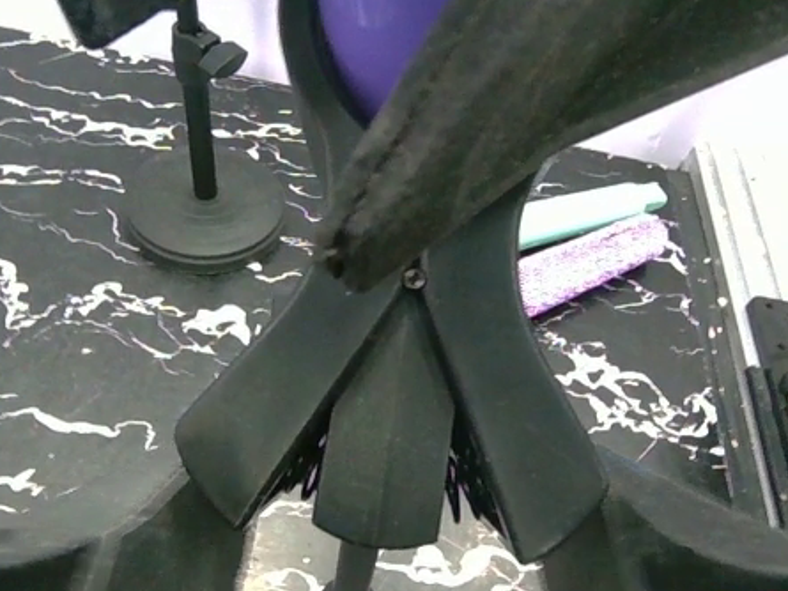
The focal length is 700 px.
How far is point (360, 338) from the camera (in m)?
0.088
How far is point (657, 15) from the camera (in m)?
0.072
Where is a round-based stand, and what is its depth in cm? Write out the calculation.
Location: (186, 232)
Edges: (126, 208), (284, 208)
Apparent span = 284 − 126 = 158 px
Real span ≈ 10.8 cm
Depth = focal length × real span ÷ apparent span = 700 × 10.8 ÷ 158 = 47.8 cm
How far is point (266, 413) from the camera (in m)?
0.090
